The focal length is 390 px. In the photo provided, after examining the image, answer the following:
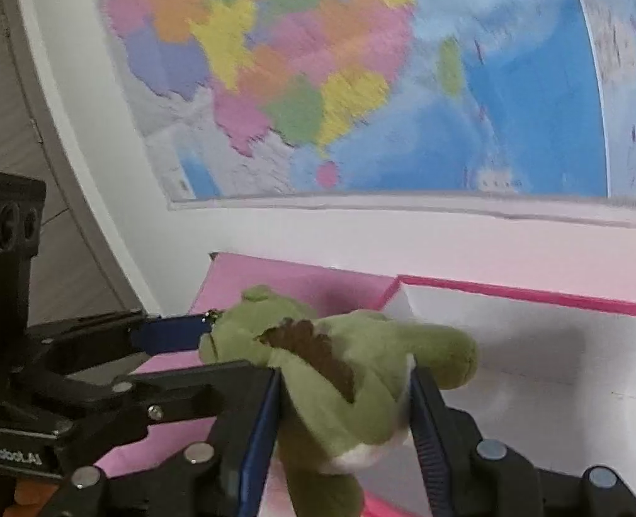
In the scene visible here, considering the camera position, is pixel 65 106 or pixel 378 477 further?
pixel 65 106

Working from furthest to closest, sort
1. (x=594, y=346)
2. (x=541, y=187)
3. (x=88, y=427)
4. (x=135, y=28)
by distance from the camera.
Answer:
(x=135, y=28)
(x=541, y=187)
(x=594, y=346)
(x=88, y=427)

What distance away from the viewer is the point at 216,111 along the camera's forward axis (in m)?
0.490

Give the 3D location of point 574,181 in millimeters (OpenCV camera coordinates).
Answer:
(181, -58, 228)

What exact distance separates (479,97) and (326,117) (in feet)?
0.526

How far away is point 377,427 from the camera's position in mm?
97

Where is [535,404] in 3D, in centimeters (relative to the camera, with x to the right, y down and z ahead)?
(17.3, 11.5, 25.8)

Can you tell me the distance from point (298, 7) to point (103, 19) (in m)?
0.585

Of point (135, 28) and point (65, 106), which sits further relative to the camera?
point (65, 106)

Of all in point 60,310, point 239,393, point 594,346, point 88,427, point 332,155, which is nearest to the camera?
point 88,427

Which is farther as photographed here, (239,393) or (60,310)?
(60,310)

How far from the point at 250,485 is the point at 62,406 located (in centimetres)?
7.7

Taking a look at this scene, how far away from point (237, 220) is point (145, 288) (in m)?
1.090

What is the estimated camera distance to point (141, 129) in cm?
71.6

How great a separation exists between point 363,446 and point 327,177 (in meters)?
0.346

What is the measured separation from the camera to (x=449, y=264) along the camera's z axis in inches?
14.04

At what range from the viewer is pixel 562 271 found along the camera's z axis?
0.270m

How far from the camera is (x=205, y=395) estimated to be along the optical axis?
12.1 centimetres

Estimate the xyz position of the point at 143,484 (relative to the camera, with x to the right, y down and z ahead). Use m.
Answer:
(-0.040, 0.049, 0.069)

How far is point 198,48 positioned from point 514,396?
1.760ft

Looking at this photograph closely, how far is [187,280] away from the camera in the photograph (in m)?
1.015

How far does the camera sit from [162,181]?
771mm

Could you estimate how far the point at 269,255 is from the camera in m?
0.602
